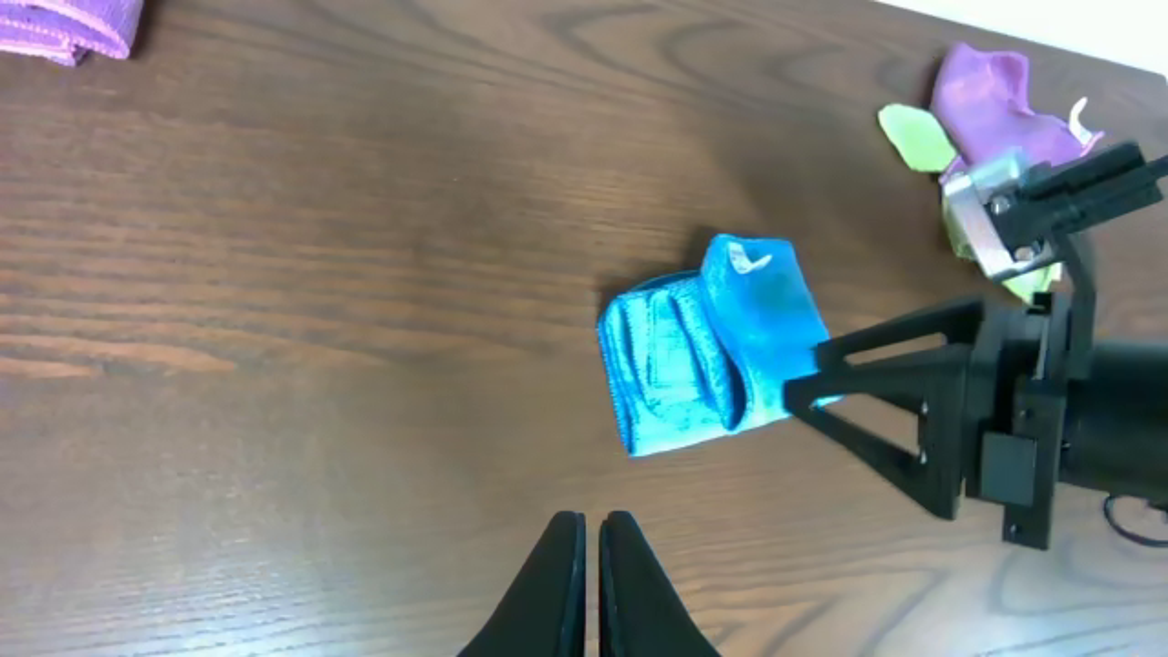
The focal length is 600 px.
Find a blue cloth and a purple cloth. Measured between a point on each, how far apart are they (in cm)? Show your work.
Blue cloth: pixel (712, 334), depth ≈ 38.1 cm
Purple cloth: pixel (988, 117), depth ≈ 54.0 cm
Gap across the image ≈ 35.0 cm
Depth gap = 54.0 − 38.1 = 15.9 cm
Distance = √(gap across the image² + depth gap²) = √(35.0² + 15.9²) = 38.4 cm
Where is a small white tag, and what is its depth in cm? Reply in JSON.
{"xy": [740, 261], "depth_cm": 39.5}
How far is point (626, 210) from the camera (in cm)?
42.3
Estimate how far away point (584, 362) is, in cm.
38.3
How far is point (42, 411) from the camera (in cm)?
27.7
